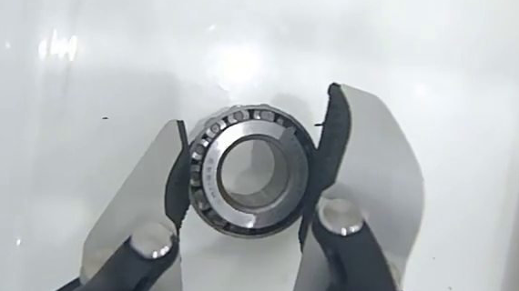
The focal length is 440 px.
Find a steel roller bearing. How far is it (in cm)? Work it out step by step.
Location: (251, 155)
Edges: (237, 236), (260, 105)
Size in pixels = √((260 − 237)² + (236 − 105)²) = 133 px
Actual size ≈ 3.7 cm
Depth = focal length × actual size / size in pixels = 440 × 3.7 / 133 = 12.2 cm
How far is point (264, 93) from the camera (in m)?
0.138
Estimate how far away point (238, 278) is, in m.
0.142
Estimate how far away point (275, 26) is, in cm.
13.7
